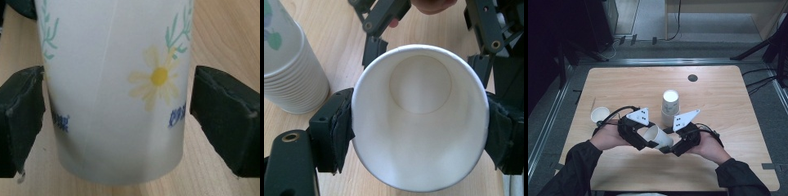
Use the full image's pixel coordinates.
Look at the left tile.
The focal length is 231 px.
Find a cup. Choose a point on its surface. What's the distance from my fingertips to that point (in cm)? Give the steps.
Where the fingertips would meet: pixel (117, 82), depth: about 11.2 cm
Cup: pixel (113, 57), depth: about 7.1 cm
Ahead = object depth - fingertip depth = 7.1 - 11.2 = -4.1 cm
Right of the fingertips: about -0.4 cm
Down from the fingertips: about -1.0 cm
Total distance = sqrt(ahead^2 + right^2 + down^2) = sqrt((-4.1)^2 + (-0.4)^2 + (-1.0)^2) = 4.2 cm
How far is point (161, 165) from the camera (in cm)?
8.9
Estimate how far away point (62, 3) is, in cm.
6.9
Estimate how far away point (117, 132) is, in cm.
9.5
